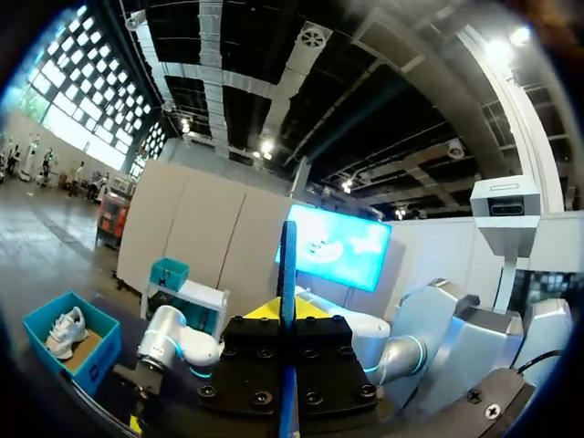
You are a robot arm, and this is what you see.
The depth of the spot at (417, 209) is 744 cm.
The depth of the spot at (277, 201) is 209 cm.
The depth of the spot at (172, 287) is 135 cm.
